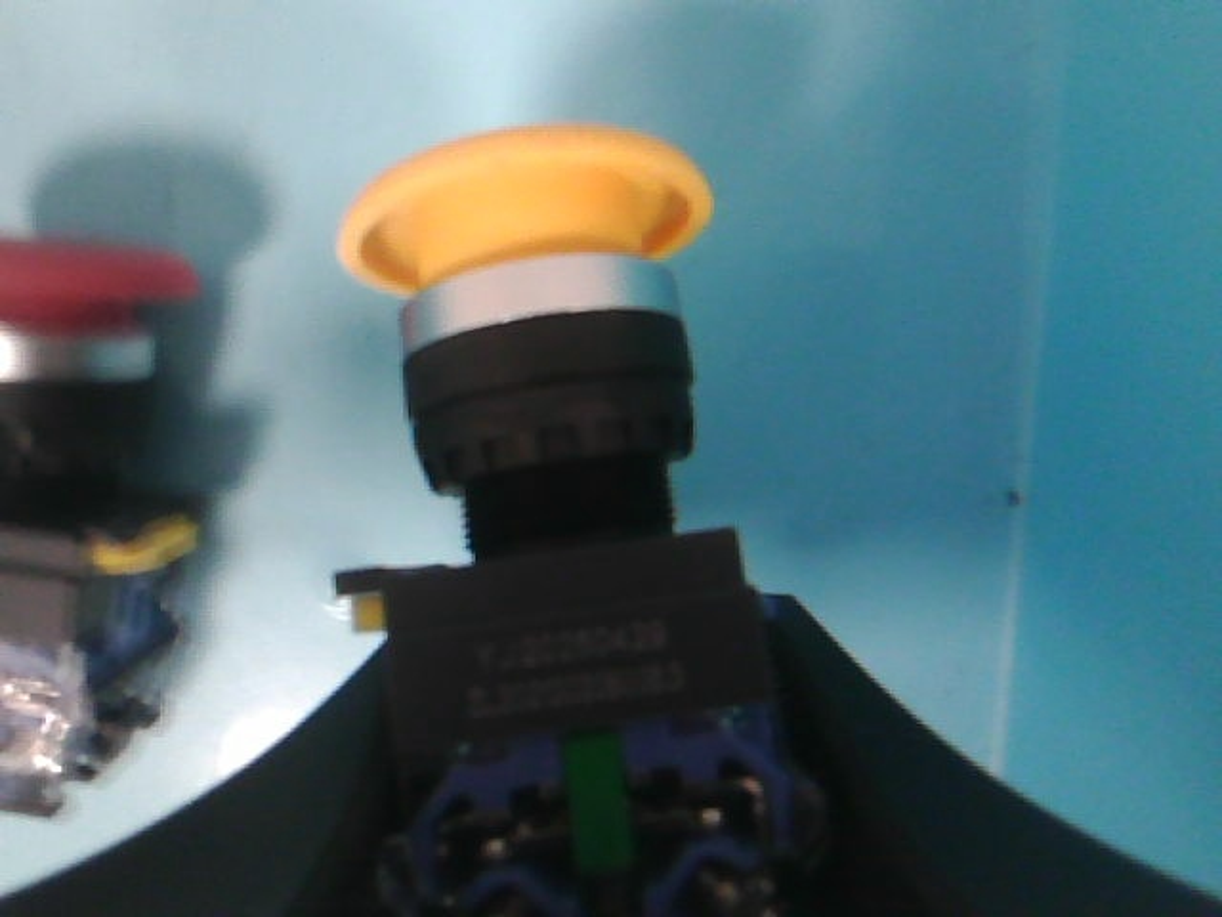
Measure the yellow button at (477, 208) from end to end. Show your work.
True size ≈ 4.0 cm
Edge pixels: (343, 228), (703, 176)
Size in the image = sqrt((703 - 343)^2 + (228 - 176)^2) = 364 px
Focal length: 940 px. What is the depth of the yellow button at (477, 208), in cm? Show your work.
Distance = focal length * true size / size in the image = 940 * 4.0 / 364 = 10.3 cm
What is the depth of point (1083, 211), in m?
0.172
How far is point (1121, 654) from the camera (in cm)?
16.2
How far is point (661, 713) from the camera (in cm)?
8.6
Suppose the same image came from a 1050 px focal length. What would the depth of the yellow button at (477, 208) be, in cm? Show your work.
Distance = focal length * true size / size in the image = 1050 * 4.0 / 364 = 11.5 cm
